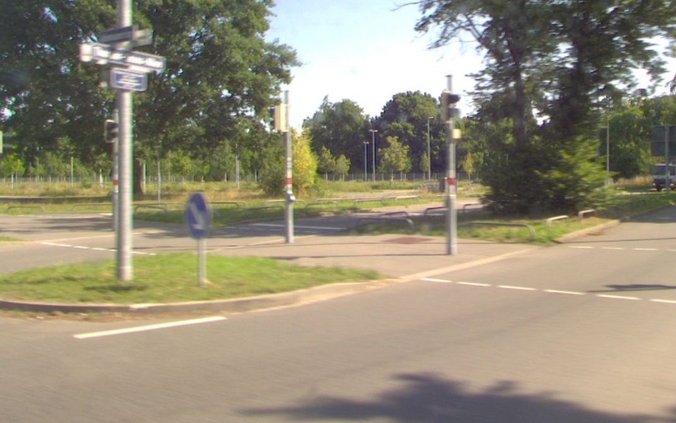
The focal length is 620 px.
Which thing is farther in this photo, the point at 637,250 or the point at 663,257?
the point at 637,250

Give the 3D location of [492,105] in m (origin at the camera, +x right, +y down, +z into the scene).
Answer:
(5.12, -3.36, 19.99)

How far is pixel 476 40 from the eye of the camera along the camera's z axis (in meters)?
20.5

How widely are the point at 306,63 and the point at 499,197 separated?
26.0 meters

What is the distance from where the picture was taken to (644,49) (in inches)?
826

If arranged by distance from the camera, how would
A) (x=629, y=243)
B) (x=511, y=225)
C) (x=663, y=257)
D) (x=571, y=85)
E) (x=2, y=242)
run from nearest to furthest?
1. (x=663, y=257)
2. (x=629, y=243)
3. (x=2, y=242)
4. (x=511, y=225)
5. (x=571, y=85)

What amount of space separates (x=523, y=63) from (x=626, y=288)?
1543cm

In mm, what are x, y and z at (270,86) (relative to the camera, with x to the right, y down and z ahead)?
(-4158, -7572, 39355)

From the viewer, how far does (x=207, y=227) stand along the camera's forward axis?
26.4 feet

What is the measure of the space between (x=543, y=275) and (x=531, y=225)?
25.9 ft

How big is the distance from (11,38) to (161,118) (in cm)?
1083

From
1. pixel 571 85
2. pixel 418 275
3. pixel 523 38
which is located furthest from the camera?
pixel 523 38

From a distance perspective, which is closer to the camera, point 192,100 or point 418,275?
point 418,275

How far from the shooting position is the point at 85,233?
1798cm

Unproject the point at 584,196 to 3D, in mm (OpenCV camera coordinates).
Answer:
(7963, -443, 19349)

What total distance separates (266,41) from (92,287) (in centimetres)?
3468

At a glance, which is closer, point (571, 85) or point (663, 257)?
point (663, 257)

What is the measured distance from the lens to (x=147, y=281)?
8.41m

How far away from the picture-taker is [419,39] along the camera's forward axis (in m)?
23.2

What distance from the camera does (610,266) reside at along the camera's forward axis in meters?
10.5

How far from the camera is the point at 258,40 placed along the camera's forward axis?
45019mm

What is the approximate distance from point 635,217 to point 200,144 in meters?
26.6

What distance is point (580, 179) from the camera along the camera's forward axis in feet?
63.0
